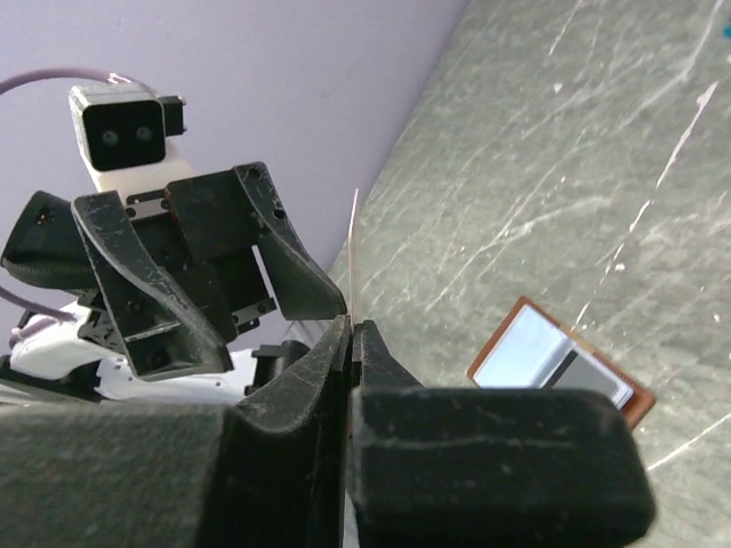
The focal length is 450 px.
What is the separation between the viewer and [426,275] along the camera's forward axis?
60.5cm

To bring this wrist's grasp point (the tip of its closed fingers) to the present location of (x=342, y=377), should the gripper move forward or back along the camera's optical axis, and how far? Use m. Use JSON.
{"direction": "back", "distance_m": 0.056}

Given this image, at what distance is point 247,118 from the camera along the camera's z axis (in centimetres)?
73.0

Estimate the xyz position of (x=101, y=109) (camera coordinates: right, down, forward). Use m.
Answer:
(-0.141, -0.084, 0.230)

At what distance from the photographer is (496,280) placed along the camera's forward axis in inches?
19.67

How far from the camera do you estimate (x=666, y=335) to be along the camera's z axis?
339 millimetres

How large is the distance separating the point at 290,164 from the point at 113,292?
0.598 metres

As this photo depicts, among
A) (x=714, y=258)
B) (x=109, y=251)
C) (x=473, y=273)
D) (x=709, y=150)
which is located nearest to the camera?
(x=109, y=251)

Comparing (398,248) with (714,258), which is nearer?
(714,258)

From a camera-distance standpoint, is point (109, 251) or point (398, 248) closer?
point (109, 251)

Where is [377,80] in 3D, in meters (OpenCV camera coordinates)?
(0.006, -0.339, 0.797)

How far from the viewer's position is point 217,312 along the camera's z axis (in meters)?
0.240

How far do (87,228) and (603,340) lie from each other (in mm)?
376

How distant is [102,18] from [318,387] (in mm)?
740

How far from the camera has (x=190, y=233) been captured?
24.3cm

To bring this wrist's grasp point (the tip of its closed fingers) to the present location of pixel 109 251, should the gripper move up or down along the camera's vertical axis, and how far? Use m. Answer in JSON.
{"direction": "up", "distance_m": 0.026}

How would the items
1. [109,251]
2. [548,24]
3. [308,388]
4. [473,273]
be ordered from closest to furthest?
[308,388]
[109,251]
[473,273]
[548,24]

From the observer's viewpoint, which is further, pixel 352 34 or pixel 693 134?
pixel 352 34

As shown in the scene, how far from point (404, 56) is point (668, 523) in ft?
2.507

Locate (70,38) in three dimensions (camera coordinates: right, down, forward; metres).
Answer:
(-0.414, -0.317, 0.605)

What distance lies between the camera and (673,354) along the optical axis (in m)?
0.330

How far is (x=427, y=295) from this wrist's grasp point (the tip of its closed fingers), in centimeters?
44.4

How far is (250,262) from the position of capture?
26.1cm

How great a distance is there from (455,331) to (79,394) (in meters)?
0.412

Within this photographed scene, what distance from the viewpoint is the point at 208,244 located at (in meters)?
0.247

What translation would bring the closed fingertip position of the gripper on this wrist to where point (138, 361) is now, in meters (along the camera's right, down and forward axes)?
(-0.110, 0.027, 0.066)

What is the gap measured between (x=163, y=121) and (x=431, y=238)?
1.383 feet
